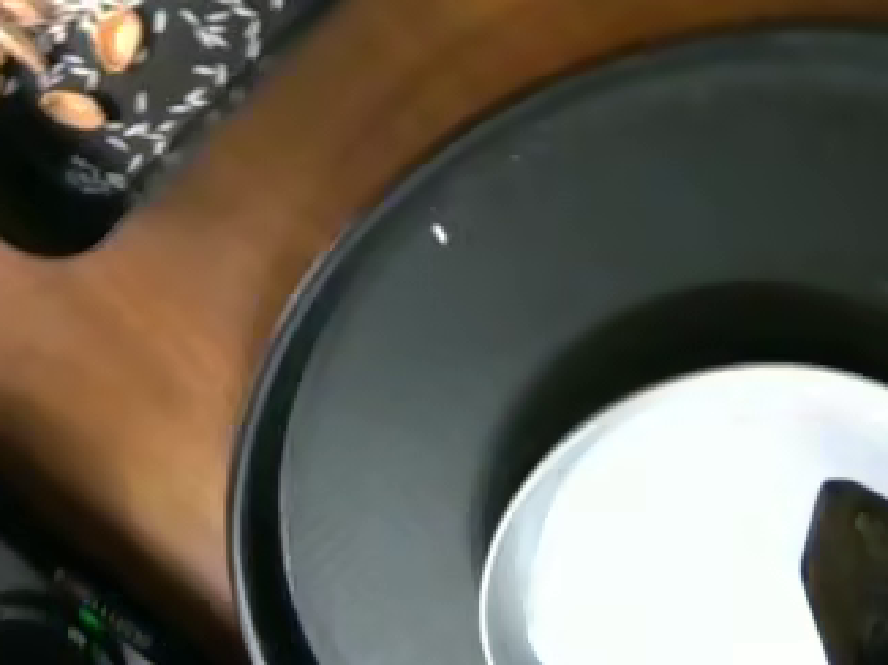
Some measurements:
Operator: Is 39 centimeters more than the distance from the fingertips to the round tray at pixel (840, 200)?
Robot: yes
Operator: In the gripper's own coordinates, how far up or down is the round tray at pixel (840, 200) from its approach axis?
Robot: 5.1 centimeters down
